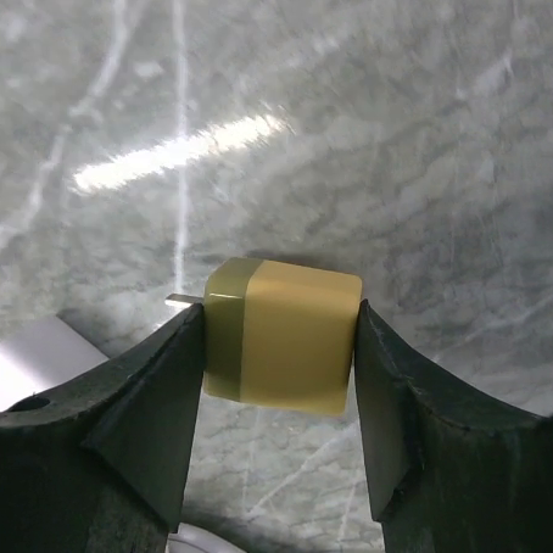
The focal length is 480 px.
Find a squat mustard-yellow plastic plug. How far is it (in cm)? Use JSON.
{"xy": [279, 318], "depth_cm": 13.4}
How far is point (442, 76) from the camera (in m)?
0.14
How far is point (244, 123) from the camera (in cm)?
15.3
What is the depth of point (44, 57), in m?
0.16
